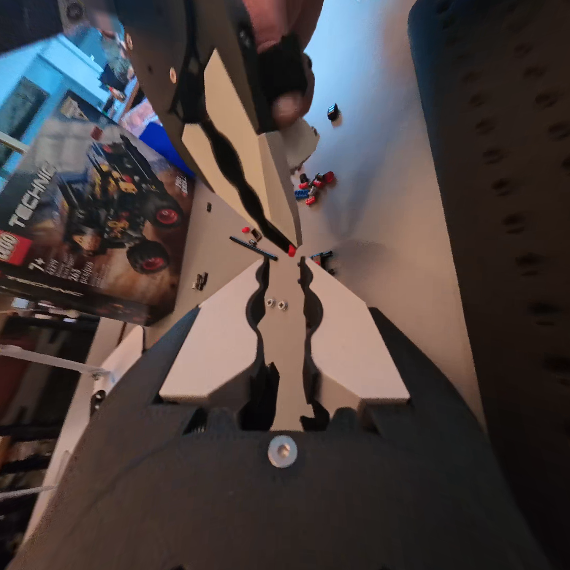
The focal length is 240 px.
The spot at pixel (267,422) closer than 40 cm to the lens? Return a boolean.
True
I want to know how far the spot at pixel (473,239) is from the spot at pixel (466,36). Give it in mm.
Somewhere around 148 mm.
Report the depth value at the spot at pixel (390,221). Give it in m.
Depth: 0.174 m.
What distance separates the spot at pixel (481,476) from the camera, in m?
That's 0.049 m.
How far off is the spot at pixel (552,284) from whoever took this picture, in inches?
Approximately 3.9 in.
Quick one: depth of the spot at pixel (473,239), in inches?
4.9 in from the camera.
